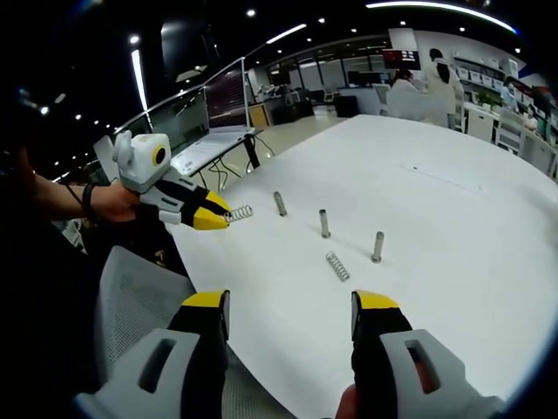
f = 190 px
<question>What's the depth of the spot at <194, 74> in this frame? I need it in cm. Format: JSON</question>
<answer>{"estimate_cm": 380.4}</answer>
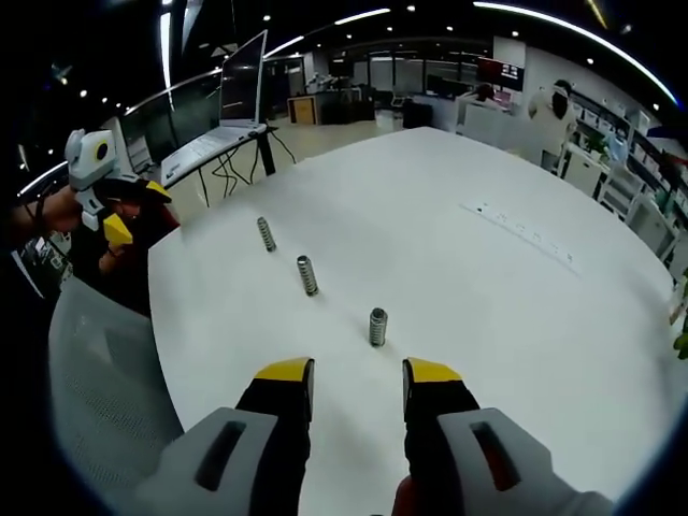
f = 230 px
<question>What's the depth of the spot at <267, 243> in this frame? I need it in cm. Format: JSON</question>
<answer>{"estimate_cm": 33.2}</answer>
